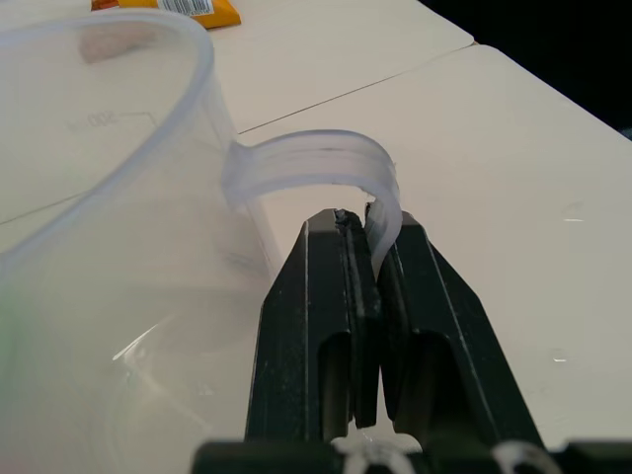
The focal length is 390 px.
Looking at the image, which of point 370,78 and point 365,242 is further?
point 370,78

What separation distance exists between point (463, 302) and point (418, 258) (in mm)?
10

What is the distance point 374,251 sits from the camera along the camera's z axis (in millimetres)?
69

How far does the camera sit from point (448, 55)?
29.4cm

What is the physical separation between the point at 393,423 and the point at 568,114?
0.789 feet

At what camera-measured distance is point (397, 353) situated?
6.1 cm

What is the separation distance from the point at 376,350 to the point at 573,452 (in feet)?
0.100

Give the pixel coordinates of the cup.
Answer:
(109, 226)

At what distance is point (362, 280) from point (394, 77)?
25.5 cm

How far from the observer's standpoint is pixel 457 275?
65 millimetres

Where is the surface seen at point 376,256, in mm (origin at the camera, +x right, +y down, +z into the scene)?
(11, 4, 69)

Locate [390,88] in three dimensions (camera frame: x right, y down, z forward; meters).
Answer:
(0.053, -0.103, 0.272)

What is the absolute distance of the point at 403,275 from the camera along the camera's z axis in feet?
0.207

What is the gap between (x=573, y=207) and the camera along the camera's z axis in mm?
187

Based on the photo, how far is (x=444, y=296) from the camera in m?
0.062

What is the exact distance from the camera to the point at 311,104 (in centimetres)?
25.9
